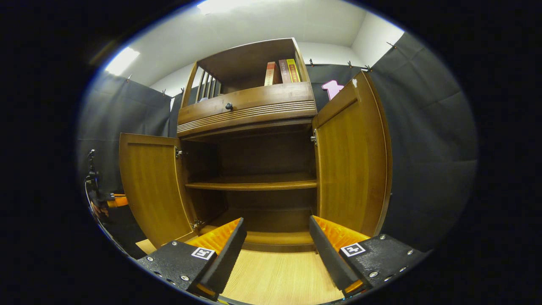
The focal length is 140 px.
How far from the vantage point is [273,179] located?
0.541m

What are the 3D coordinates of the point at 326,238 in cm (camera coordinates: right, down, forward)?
(4.6, 7.8, 8.7)

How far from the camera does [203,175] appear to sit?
2.031 ft

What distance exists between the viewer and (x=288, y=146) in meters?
0.700

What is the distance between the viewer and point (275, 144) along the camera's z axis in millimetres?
711

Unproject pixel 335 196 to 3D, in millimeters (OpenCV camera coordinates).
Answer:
(130, 94, 243)

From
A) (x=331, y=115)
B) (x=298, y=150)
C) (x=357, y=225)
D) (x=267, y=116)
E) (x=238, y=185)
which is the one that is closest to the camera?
(x=357, y=225)

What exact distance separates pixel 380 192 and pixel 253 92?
39.9cm

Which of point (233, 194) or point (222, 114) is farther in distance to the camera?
point (233, 194)

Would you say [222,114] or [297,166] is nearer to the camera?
[222,114]

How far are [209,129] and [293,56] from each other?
56.3cm

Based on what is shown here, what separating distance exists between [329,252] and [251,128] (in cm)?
37.3

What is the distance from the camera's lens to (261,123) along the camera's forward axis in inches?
14.58

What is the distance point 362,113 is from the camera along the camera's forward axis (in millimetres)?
129

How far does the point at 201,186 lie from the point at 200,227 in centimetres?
28.0

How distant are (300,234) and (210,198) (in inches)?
20.03

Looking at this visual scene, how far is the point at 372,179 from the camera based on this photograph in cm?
12.2

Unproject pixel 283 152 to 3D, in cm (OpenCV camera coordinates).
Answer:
(6.2, -2.1, 70.5)

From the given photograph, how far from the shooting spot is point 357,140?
0.156 meters

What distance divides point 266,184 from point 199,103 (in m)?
0.403

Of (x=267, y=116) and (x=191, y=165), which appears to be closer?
(x=267, y=116)

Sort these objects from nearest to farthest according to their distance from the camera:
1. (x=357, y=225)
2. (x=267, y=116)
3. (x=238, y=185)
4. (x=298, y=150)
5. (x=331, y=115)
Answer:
(x=357, y=225)
(x=331, y=115)
(x=267, y=116)
(x=238, y=185)
(x=298, y=150)

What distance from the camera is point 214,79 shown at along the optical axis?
25.53 inches
